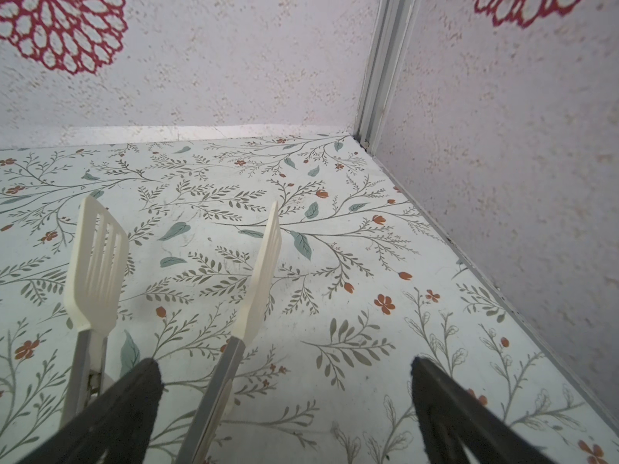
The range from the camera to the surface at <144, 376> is 8.1 centimeters.
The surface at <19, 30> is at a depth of 29.3 centimeters.
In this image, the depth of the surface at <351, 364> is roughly 18.8 centimeters.
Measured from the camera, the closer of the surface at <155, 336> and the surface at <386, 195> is the surface at <155, 336>.
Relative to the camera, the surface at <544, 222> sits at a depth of 26.6 centimeters.
